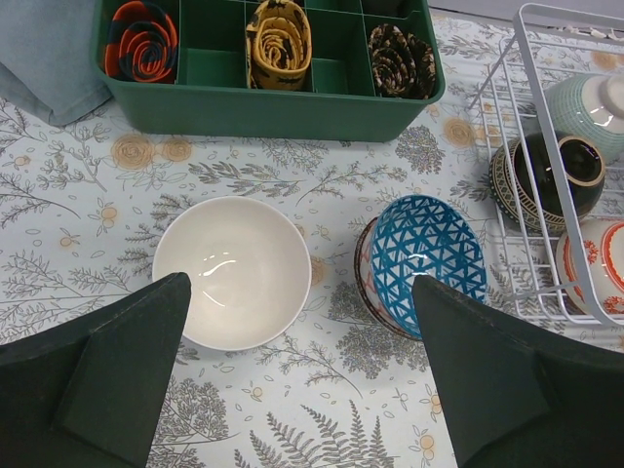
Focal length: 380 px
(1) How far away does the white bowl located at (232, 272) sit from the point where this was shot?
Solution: Somewhere near 33.9 centimetres.
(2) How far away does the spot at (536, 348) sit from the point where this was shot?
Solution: Somewhere near 7.7 centimetres.
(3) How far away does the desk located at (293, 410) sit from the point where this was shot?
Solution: Somewhere near 32.1 centimetres.
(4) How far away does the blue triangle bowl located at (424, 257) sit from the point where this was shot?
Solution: Somewhere near 35.2 centimetres.
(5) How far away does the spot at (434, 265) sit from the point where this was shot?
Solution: Somewhere near 35.0 centimetres.
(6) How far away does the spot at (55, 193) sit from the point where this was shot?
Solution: Somewhere near 34.0 centimetres.
